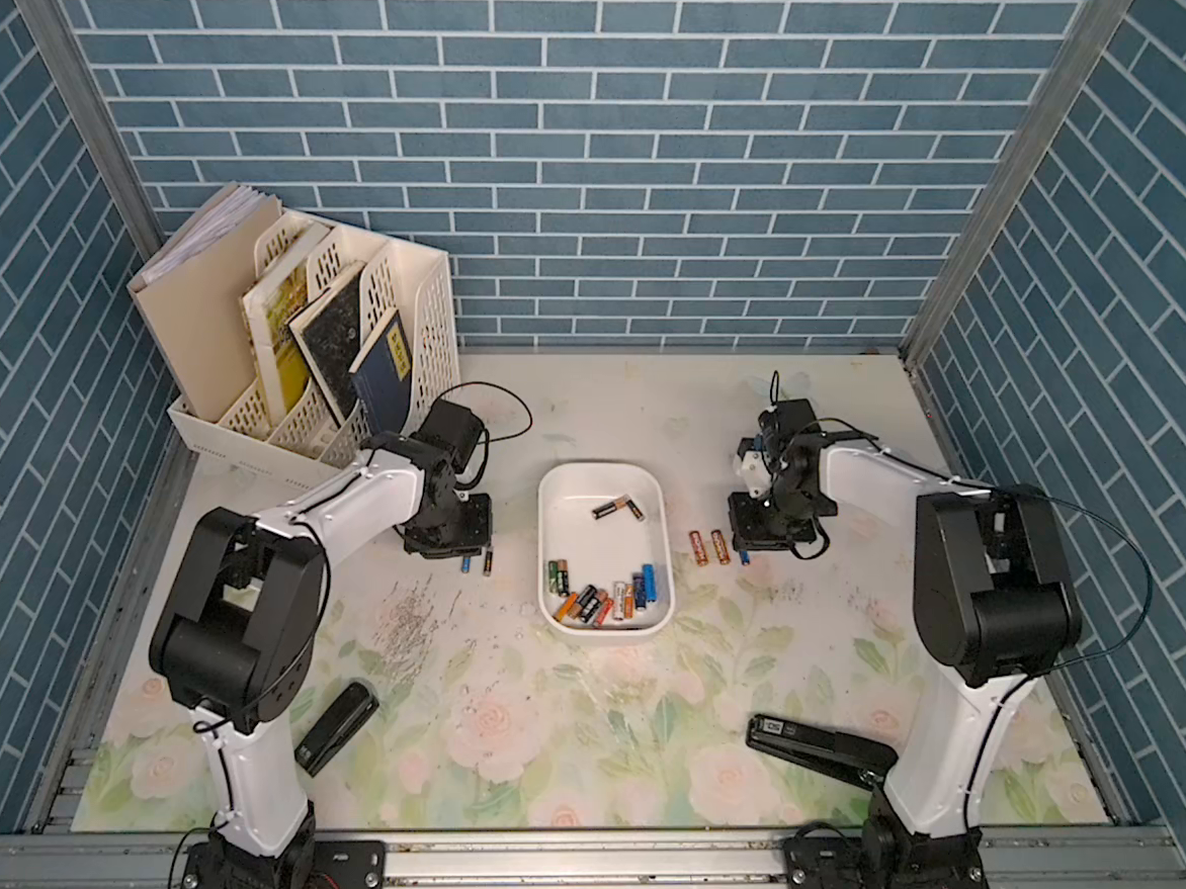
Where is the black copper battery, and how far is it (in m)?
(604, 509), 1.028 m
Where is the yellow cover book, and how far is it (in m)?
(280, 365), 0.996 m
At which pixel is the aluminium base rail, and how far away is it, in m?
(16, 885), 0.760 m
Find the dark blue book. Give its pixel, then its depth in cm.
(386, 372), 105.5 cm
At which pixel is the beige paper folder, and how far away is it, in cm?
(190, 288), 90.6 cm
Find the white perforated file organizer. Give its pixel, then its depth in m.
(350, 327), 1.018 m
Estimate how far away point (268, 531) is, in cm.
53.2
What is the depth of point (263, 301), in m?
0.918
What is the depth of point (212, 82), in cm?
92.5
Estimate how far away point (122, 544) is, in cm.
104.4
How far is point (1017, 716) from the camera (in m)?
0.580
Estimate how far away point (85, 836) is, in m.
0.794
